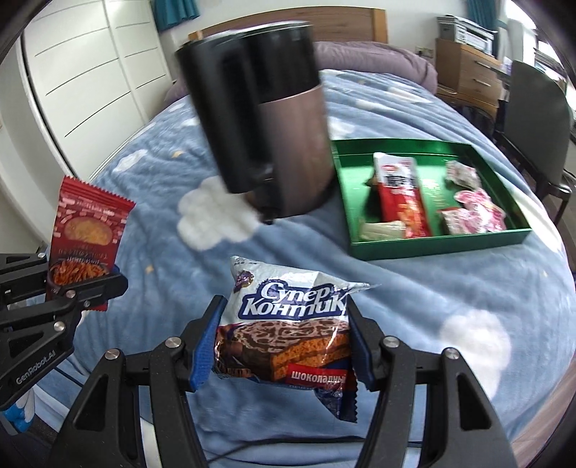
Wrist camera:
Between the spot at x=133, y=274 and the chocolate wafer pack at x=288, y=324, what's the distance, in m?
~0.290 meters
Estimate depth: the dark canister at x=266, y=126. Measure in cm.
~19.5 centimeters
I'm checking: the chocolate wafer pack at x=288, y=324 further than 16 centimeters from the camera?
Nope
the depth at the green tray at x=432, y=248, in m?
~0.205 meters
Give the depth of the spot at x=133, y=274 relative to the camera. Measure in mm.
~275 millimeters
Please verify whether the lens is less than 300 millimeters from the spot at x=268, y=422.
Yep
